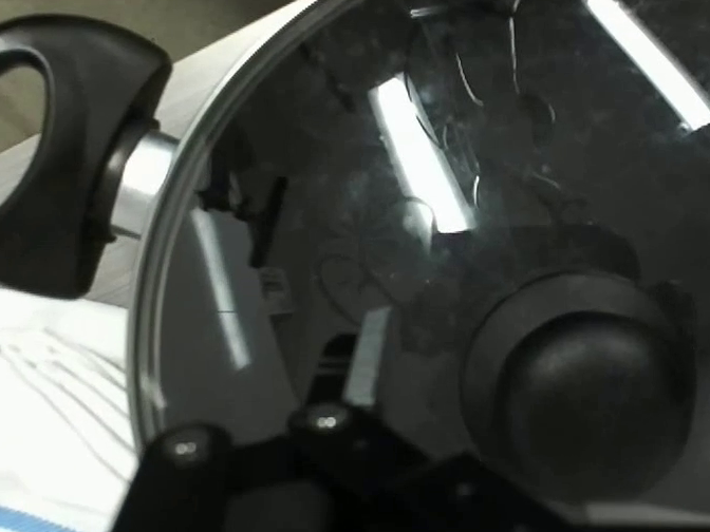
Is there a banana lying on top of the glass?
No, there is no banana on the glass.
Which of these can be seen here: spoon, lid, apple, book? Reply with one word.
Lid
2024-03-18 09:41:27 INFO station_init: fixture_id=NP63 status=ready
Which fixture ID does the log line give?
NP63
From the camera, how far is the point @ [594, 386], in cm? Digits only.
16
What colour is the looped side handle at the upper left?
Black or very dark brown
